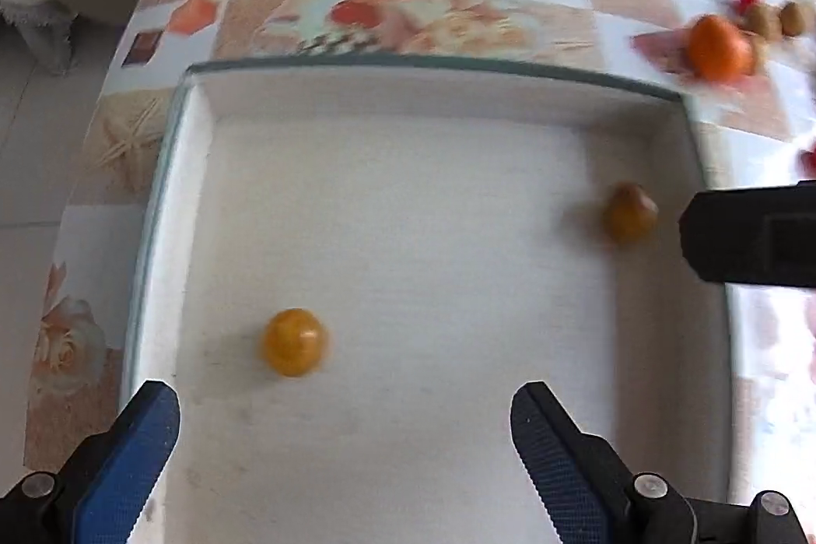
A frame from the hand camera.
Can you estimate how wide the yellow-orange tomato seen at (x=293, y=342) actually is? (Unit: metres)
0.022 m
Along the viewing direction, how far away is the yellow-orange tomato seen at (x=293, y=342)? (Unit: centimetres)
15.2 cm
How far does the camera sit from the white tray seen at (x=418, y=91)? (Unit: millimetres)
184 mm
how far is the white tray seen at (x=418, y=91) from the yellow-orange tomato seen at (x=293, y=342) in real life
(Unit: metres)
0.109 m
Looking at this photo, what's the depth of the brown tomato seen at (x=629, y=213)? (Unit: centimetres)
16.3 cm
